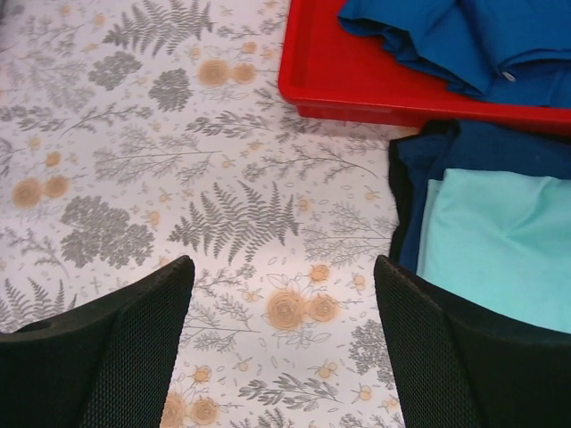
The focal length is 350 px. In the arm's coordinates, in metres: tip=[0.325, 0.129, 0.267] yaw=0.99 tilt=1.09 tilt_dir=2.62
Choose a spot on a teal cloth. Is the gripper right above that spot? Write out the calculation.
Teal cloth: at (498, 226)
Spot straight below the gripper: (309, 282)
Gap right in the image ≈ 0.188 m
Gap up in the image ≈ 0.052 m
Image right, in the arm's axes = (cos(yaw), sin(yaw)) = (cos(0.99), sin(0.99)) = (0.549, 0.836)
Image up, in the arm's axes = (-sin(yaw), cos(yaw)) = (-0.836, 0.549)
Move = gap right · image right + gap up · image up = 0.188 · (0.549, 0.836) + 0.052 · (-0.836, 0.549) = (0.060, 0.186) m
Target = tip + move = (0.325, 0.129) + (0.060, 0.186) = (0.385, 0.315) m
Distance to move = √(0.060² + 0.186²) = 0.195 m
Lined up (within 0.02 m)? 0.195 ≥ 0.02, so no
